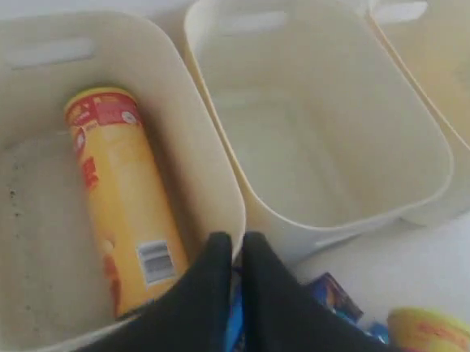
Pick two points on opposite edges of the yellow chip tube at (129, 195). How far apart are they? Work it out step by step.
Real size ~ 6.4 cm
Opposite edges: (88, 206), (163, 187)
Apparent size = sqrt((163 - 88)**2 + (206 - 187)**2) = 77 px
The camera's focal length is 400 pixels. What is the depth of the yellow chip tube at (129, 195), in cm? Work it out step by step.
Depth = focal length * real size / apparent size = 400 * 6.4 / 77 = 33.2 cm
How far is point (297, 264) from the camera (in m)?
0.407
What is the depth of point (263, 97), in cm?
50.6
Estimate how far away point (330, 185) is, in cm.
45.6
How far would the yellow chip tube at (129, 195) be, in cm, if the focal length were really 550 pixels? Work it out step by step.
Depth = focal length * real size / apparent size = 550 * 6.4 / 77 = 45.7 cm
